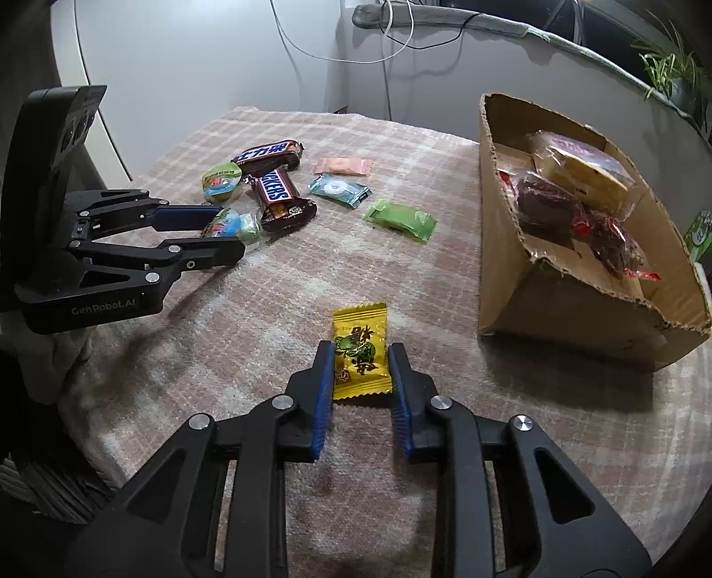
Operator: how far the yellow candy at (361, 351) from point (252, 75)
Robot: I'd say 525 mm.
Operator: closest to cam between point (462, 333) and point (463, 160)?
Robot: That's point (462, 333).
Operator: Compute the depth of the yellow candy at (361, 351) in camera coordinates.
Robot: Approximately 120 mm.
Operator: Tell me the distance between the camera and point (397, 52).
Robot: 490 mm.
Operator: When you look at this photo, can you tell me which of the two, point (499, 333) or point (561, 328), is positioned farther away from the camera that took it?
Robot: Farther: point (499, 333)
